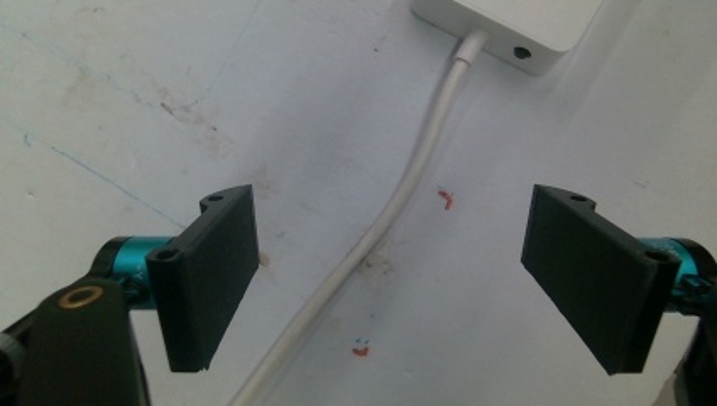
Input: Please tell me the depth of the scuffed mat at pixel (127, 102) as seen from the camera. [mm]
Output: 223 mm.
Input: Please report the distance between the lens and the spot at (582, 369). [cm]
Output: The camera is 19.3 cm from the spot at (582, 369).
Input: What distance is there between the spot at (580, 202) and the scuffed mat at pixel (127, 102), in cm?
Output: That's roughly 24.4 cm.
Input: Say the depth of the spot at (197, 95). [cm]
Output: The depth is 21.8 cm.
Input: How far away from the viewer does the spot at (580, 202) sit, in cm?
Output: Looks like 9.4 cm.
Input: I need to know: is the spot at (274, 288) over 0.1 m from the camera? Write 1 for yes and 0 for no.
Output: 1
